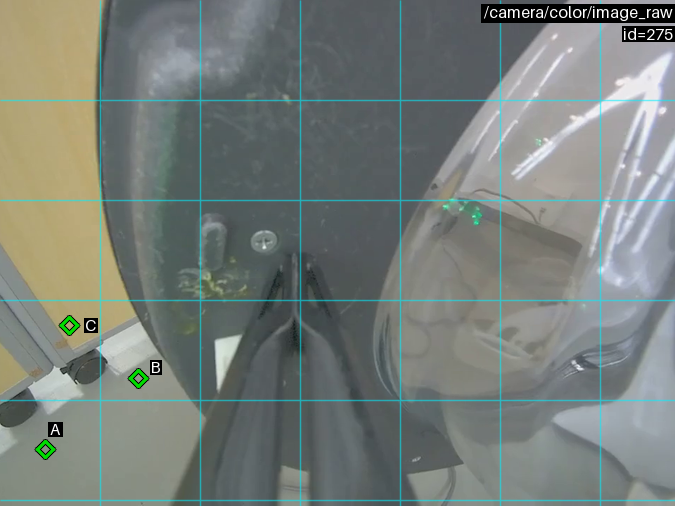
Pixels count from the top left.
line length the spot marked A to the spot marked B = 178 mm
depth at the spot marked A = 519 mm
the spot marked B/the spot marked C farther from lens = The spot marked B
